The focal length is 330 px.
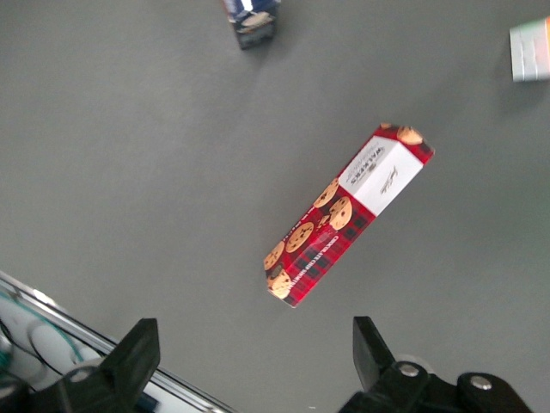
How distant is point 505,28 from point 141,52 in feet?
1.423

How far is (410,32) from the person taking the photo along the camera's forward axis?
15.51 inches

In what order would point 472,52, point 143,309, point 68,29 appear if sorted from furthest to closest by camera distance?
point 143,309 → point 472,52 → point 68,29

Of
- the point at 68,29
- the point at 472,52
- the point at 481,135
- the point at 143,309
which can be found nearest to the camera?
the point at 68,29

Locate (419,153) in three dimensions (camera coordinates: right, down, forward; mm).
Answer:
(149, -60, 349)

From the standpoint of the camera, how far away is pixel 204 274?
46.8 centimetres

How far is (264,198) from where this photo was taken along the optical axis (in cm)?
44.2

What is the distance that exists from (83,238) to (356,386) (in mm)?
460

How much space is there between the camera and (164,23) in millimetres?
381

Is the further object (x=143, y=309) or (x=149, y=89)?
(x=143, y=309)

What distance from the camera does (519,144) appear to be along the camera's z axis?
0.436m

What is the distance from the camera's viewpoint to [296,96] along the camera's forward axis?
16.11 inches

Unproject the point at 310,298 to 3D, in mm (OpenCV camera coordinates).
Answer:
(48, 127, 484)

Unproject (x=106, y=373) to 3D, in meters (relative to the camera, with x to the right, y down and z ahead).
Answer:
(-0.057, 0.054, 0.110)

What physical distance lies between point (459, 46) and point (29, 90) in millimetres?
518

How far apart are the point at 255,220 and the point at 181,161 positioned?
12.3 centimetres

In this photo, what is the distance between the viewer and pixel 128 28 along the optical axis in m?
0.381

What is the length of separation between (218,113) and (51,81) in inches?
7.86

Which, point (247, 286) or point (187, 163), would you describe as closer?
point (187, 163)

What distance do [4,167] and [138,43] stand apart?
0.233 meters

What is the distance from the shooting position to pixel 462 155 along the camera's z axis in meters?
0.437

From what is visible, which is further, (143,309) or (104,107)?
(143,309)

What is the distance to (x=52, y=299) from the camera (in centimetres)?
47.0
